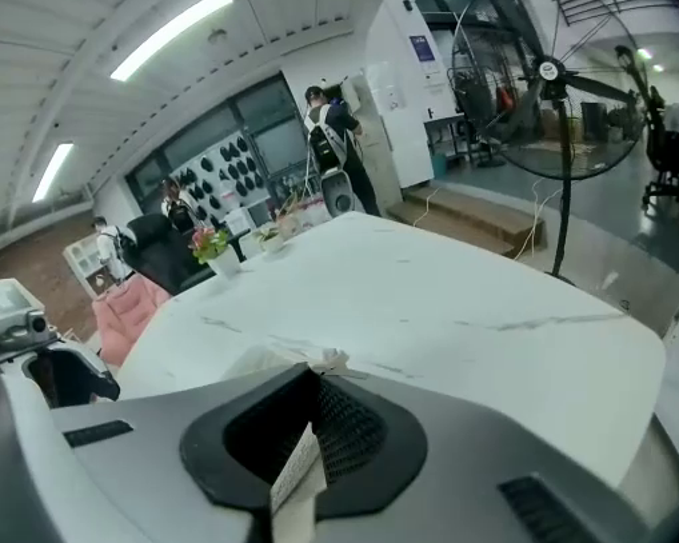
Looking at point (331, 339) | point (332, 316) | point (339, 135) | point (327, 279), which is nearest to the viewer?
point (331, 339)

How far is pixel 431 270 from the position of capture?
0.890 ft

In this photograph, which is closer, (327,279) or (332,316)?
(332,316)

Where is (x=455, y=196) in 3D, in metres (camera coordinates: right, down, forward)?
(1.247, -0.777, 1.962)

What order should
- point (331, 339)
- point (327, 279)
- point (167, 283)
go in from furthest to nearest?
point (167, 283) > point (327, 279) > point (331, 339)

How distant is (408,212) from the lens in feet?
7.401

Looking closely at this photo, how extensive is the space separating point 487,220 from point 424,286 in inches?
62.34

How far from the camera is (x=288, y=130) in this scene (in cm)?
270.6

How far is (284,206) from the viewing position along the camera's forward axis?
3.135 metres

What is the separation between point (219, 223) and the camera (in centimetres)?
319.6

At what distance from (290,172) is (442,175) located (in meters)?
2.264

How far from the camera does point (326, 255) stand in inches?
16.54

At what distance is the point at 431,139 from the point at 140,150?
464.5 centimetres

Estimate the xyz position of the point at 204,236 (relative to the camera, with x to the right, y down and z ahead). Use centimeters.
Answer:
(-34.2, -8.9, 44.1)

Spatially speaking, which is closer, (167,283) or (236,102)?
(167,283)

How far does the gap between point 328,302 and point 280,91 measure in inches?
144.12

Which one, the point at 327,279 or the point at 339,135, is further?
the point at 339,135

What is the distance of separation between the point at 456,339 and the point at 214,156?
3.879 meters

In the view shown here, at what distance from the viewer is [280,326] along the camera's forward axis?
0.882ft

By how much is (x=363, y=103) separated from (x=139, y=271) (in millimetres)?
2831

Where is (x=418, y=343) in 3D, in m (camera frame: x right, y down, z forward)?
(0.077, 0.069, 0.186)

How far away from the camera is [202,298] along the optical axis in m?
0.441

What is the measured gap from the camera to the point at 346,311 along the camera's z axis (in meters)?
0.257
